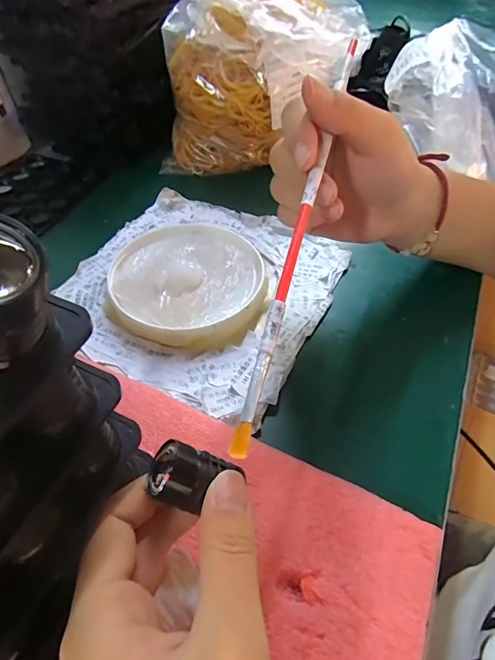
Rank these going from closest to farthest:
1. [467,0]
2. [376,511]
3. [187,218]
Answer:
[376,511], [187,218], [467,0]

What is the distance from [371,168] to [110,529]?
21.6 centimetres

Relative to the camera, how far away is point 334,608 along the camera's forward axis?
177mm

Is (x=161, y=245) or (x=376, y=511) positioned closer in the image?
(x=376, y=511)

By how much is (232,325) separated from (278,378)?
0.171 ft

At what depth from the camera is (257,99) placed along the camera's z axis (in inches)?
15.04

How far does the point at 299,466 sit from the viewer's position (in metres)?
0.220

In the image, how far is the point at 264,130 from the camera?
39.6 cm

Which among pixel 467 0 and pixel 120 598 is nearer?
pixel 120 598

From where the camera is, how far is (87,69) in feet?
1.257

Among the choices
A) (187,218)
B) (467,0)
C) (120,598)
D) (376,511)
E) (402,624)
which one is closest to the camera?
(120,598)

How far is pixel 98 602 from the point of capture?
122 mm

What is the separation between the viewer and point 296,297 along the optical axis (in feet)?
1.041

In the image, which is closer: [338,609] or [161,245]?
[338,609]

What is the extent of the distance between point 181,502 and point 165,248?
23.5 cm

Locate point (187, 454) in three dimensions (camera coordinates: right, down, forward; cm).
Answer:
(-2.3, 4.8, 15.1)

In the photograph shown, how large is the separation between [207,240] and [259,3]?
199mm

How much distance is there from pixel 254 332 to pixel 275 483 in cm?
11.3

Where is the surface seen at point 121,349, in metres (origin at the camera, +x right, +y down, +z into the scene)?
(-0.090, 0.014, 0.282)

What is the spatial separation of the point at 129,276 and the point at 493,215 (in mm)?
276

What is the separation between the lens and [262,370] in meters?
0.153

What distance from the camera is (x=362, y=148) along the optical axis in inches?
8.44

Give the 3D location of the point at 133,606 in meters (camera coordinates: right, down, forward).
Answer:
(-0.038, 0.091, 0.126)
